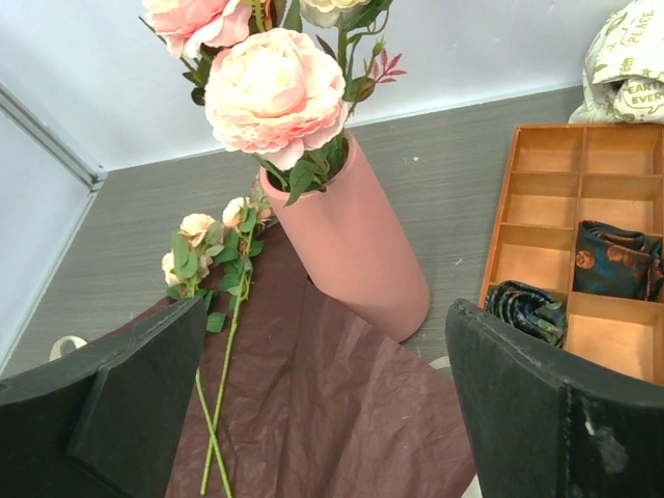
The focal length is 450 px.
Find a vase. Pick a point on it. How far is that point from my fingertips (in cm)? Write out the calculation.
Where the fingertips would meet: at (321, 309), depth: about 14.9 cm
Vase: at (343, 230), depth: about 38.6 cm
Ahead = object depth - fingertip depth = 38.6 - 14.9 = 23.7 cm
Right of the fingertips: about 1.4 cm
Down from the fingertips: about -3.8 cm
Distance = sqrt(ahead^2 + right^2 + down^2) = sqrt(23.7^2 + 1.4^2 + (-3.8)^2) = 24.0 cm
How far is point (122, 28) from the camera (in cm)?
74.3
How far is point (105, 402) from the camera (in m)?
0.085
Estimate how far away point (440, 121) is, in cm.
74.7
